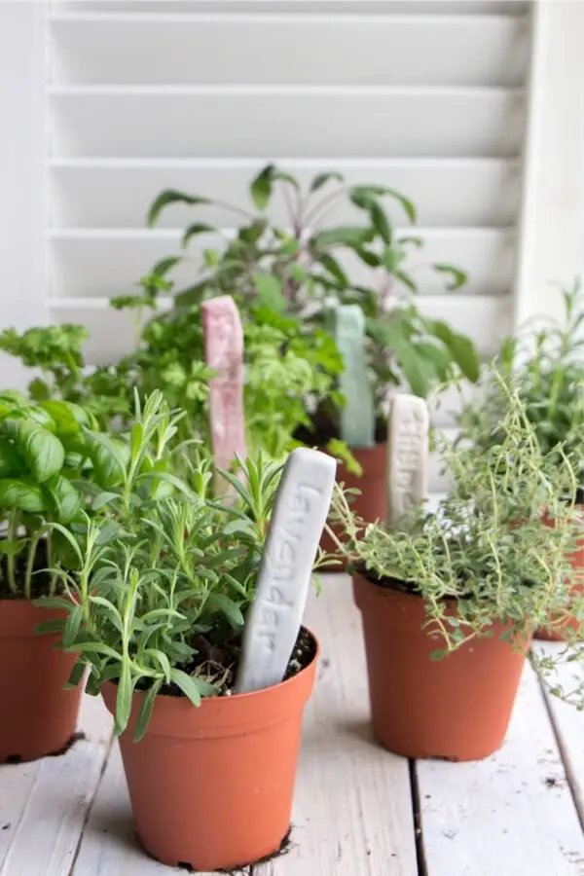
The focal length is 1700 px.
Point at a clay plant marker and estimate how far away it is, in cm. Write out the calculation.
Position in the image: (285, 569)
Endpoints: (256, 688), (314, 451)
Span in pixels = sqrt((314 - 256)^2 + (688 - 451)^2) = 244 px
True span ≈ 10.8 cm
Distance from the camera = focal length * true span / span in pixels = 1700 * 10.8 / 244 = 75.2 cm
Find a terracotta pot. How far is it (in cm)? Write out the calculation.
Position in the image: (215, 773)
Endpoints: (147, 851), (316, 646)
Span in pixels = sqrt((316 - 147)^2 + (851 - 646)^2) = 266 px
True span ≈ 12.0 cm
Distance from the camera = focal length * true span / span in pixels = 1700 * 12.0 / 266 = 76.7 cm
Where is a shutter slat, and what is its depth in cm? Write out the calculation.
Position in the image: (289, 48)
Endpoints: (55, 52), (527, 52)
Span in pixels = 527 - 55 = 472 px
True span ≈ 33.0 cm
Distance from the camera = focal length * true span / span in pixels = 1700 * 33.0 / 472 = 118.9 cm
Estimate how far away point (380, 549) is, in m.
0.83
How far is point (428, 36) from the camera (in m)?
1.20
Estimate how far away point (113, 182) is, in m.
1.20
